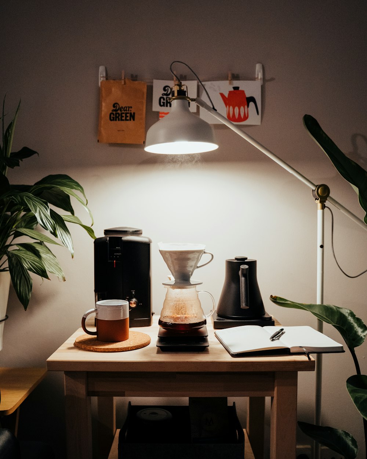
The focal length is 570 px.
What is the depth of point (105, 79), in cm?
172.4
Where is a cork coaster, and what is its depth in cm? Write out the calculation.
Location: (114, 346)
Endpoints: (73, 344), (150, 341)
Size in pixels = √((150 - 73)² + (344 - 341)²) = 77 px
Actual size ≈ 18.6 cm
Distance from the camera = focal length · actual size / size in pixels = 570 · 18.6 / 77 = 137.7 cm
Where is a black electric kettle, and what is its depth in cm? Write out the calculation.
Location: (240, 291)
Endpoints: (240, 256), (240, 318)
Size in pixels = 318 - 256 = 62 px
Actual size ≈ 16.5 cm
Distance from the camera = focal length · actual size / size in pixels = 570 · 16.5 / 62 = 151.7 cm
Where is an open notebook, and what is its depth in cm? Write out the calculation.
Location: (284, 343)
Endpoints: (215, 335), (341, 345)
Size in pixels = √((341 - 215)² + (345 - 335)²) = 126 px
Actual size ≈ 30.9 cm
Distance from the camera = focal length · actual size / size in pixels = 570 · 30.9 / 126 = 139.8 cm
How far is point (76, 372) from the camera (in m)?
1.322
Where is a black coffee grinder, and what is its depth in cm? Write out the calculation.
Location: (125, 271)
Endpoints: (114, 228), (139, 326)
Size in pixels = √((139 - 114)² + (326 - 228)²) = 101 px
Actual size ≈ 27.0 cm
Distance from the camera = focal length · actual size / size in pixels = 570 · 27.0 / 101 = 152.4 cm
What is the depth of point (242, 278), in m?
1.502
